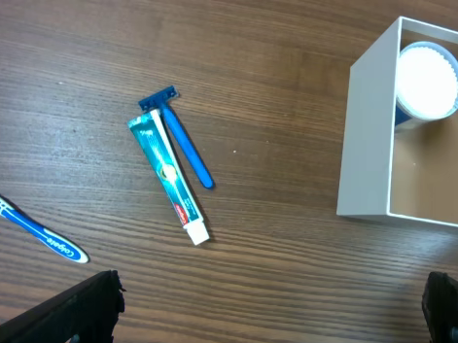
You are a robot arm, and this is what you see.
[request] What is the lateral distance, with direction, from the gripper tips to the blue razor @ (x=153, y=102)? I need it in inches. Count right as positive.
[reply] -4.9
[request] In this picture, how far from the camera is the blue razor @ (x=153, y=102)? I need it in inches.
[reply] 12.9
